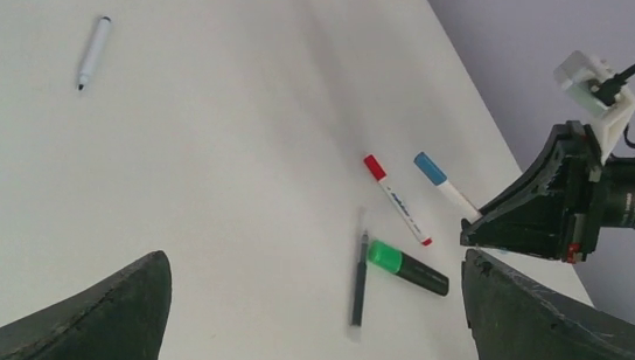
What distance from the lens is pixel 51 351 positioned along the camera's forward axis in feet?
0.269

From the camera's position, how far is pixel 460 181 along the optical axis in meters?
0.662

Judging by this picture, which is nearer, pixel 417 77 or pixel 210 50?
pixel 210 50

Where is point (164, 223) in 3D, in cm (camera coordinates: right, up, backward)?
(-12.9, -3.7, -42.3)

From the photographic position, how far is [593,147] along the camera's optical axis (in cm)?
37.0

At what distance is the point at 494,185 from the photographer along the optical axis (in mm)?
700

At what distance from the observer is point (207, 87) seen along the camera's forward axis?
1.681 ft

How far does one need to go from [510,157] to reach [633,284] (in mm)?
256

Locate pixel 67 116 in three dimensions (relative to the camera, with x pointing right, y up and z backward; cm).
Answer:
(-20.9, 5.3, -42.2)

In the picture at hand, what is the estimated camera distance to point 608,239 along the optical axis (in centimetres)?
73.4

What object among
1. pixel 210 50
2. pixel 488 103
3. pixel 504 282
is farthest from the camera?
pixel 488 103

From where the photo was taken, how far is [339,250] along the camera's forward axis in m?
0.506

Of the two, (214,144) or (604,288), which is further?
(604,288)

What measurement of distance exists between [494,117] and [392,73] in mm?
243

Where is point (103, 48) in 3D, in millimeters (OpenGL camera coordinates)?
(-198, 121, -469)

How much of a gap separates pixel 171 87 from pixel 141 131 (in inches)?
2.45

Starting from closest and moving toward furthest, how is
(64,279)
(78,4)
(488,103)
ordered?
(64,279), (78,4), (488,103)

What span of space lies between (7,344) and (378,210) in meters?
0.494

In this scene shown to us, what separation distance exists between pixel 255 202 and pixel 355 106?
0.207 meters

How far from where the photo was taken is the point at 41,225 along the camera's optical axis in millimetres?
373

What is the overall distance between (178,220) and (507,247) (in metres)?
0.285

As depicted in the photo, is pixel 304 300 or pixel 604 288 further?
pixel 604 288

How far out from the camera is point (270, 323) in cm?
43.2
